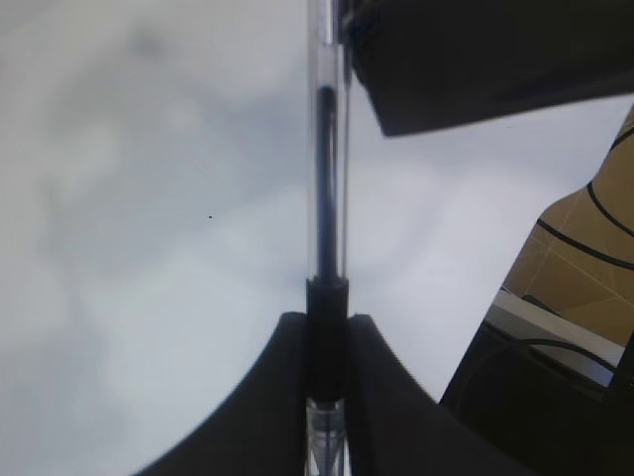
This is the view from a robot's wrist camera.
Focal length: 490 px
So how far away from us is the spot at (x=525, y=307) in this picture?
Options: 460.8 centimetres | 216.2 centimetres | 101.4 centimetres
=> 101.4 centimetres
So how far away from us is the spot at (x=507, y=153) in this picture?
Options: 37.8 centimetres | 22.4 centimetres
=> 37.8 centimetres
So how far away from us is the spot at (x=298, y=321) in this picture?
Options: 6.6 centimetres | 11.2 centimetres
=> 11.2 centimetres
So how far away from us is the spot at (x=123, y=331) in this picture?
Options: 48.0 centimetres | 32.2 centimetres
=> 32.2 centimetres
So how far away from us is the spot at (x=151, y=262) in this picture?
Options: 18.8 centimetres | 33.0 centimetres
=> 33.0 centimetres
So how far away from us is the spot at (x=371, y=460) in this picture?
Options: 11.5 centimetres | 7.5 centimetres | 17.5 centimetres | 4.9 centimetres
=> 7.5 centimetres
